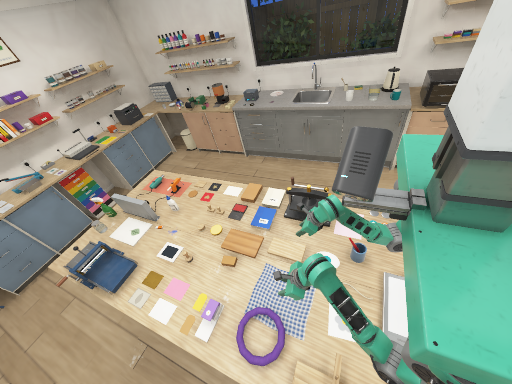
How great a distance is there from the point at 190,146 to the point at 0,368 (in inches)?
141.15

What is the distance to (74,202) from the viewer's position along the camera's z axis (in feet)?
10.41

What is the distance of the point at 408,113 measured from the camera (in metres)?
2.30

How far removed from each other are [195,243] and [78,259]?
870 millimetres

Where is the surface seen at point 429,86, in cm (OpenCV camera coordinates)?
(169.9, -103.3, 205.1)

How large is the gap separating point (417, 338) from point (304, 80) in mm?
3277

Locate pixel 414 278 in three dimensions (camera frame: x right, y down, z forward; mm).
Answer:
(289, 158, 382)

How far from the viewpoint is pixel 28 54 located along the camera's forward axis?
2.67 metres

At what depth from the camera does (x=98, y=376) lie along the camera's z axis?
1.78 metres

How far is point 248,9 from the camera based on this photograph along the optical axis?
2720mm

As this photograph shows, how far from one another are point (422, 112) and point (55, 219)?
14.951 ft

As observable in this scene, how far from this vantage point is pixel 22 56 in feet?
8.63

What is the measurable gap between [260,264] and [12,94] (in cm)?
352.5

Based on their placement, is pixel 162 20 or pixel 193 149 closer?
pixel 162 20

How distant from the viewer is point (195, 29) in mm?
3118

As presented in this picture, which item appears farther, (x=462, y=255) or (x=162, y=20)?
(x=162, y=20)

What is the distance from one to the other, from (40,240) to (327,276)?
354.3cm

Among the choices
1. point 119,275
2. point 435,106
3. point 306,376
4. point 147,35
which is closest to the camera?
point 306,376

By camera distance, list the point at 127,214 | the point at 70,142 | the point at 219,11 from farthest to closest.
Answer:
the point at 70,142, the point at 219,11, the point at 127,214

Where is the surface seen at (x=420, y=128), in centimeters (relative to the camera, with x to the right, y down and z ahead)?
(183.8, -70.9, 233.9)

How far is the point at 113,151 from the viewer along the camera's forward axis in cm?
323.0

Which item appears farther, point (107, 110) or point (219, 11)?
point (107, 110)

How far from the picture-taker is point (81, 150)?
3.04 m
